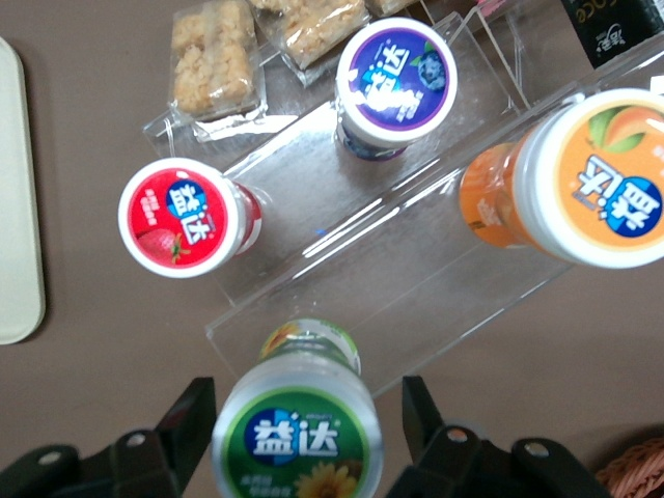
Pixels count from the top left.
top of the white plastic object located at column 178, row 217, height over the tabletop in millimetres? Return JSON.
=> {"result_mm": 171}
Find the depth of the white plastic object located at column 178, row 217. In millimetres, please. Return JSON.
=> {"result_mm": 179}
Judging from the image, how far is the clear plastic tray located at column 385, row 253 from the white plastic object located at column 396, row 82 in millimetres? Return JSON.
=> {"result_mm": 81}
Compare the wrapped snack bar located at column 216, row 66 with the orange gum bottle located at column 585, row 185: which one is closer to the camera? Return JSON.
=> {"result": "orange gum bottle"}
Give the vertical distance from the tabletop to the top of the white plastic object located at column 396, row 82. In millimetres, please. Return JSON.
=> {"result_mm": 172}
